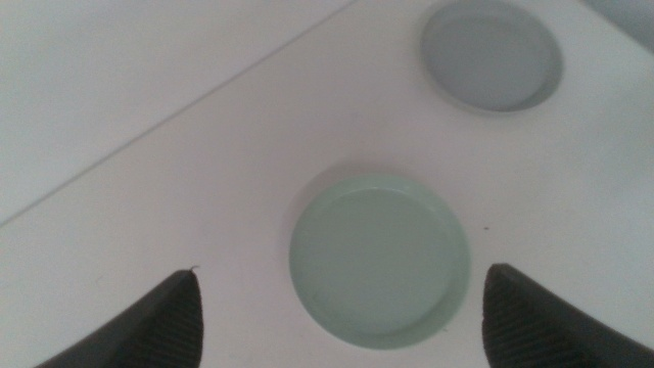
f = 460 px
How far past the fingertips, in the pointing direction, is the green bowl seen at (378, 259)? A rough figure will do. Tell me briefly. 325 mm or so.
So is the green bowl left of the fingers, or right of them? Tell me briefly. Right.
